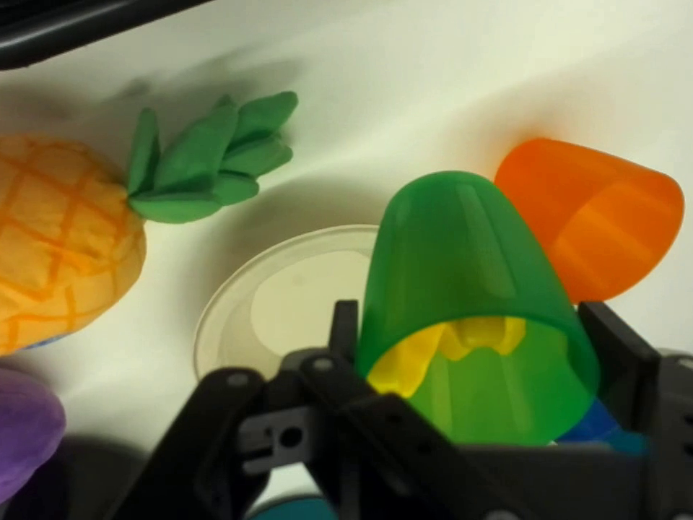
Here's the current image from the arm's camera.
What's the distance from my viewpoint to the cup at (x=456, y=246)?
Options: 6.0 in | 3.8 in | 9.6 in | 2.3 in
6.0 in
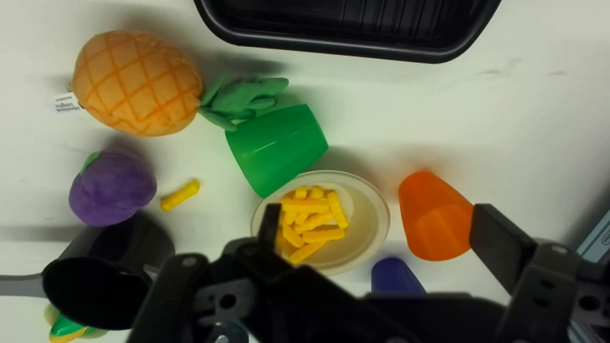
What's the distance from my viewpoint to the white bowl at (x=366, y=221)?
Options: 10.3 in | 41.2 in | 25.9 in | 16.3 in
16.3 in
